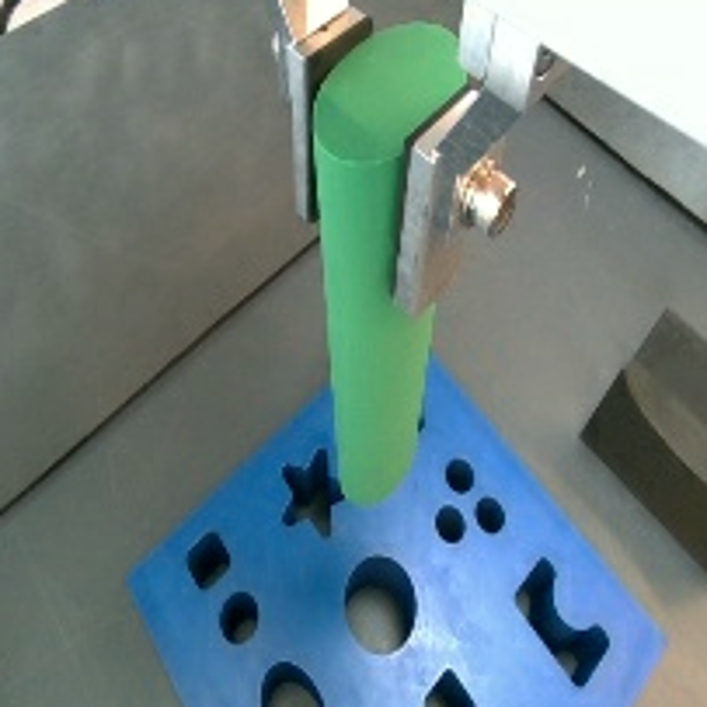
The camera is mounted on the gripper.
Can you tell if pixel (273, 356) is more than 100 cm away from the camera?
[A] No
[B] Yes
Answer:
A
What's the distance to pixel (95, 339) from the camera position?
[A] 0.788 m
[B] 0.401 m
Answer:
B
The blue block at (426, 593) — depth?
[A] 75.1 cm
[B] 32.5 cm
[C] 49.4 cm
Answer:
B
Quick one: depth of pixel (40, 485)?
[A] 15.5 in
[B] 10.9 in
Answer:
A
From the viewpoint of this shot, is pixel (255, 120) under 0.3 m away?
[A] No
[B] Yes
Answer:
A
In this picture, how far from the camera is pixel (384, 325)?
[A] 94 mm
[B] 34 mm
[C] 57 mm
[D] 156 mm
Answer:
D
